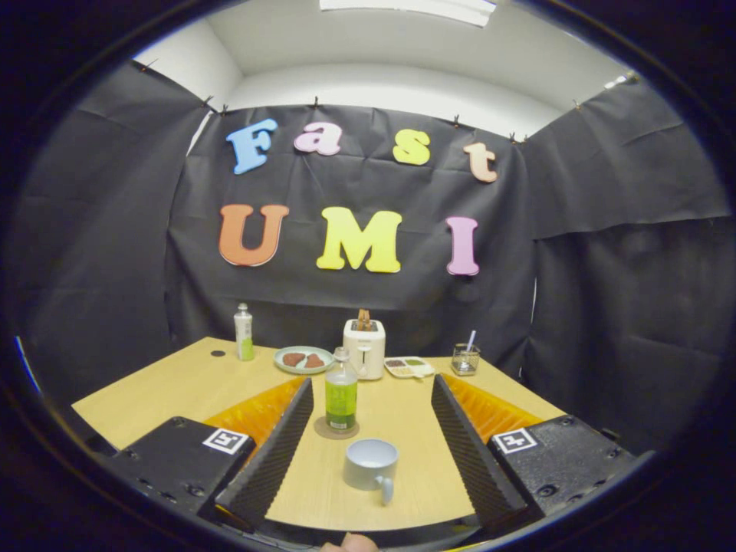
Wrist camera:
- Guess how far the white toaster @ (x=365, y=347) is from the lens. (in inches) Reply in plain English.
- The white toaster @ (x=365, y=347) sits about 26.8 inches away.
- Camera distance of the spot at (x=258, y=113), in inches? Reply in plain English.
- Depth: 38.2 inches.
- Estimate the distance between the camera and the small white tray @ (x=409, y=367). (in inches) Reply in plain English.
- It's roughly 30.1 inches from the lens.
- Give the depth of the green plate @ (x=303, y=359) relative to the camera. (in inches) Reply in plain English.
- The green plate @ (x=303, y=359) sits about 31.1 inches away.
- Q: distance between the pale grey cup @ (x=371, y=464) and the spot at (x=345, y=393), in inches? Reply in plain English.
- About 7.0 inches apart.
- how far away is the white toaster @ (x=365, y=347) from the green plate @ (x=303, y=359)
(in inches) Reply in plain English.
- roughly 10.3 inches
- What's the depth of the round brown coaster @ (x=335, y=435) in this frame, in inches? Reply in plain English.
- Somewhere near 15.3 inches.
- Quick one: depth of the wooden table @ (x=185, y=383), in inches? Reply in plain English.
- Approximately 17.9 inches.
